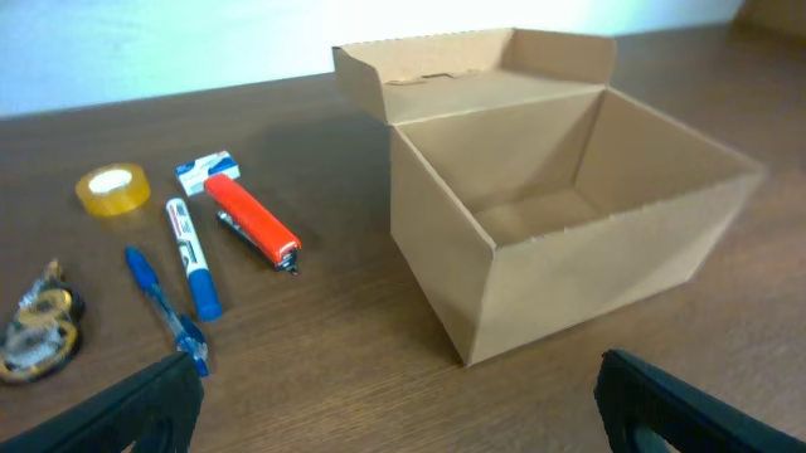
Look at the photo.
the box at (569, 199) lateral offset from the fingertips: right by 156 mm
the yellow tape roll side-to-side offset from the fingertips: left by 252 mm
gripper lateral delta to the blue pen at (199, 278): left by 144 mm
TCP to the blue pen at (199, 278) along tool axis: 171 mm
remaining stroke from the jaw tips to the box at (569, 199): 285 mm
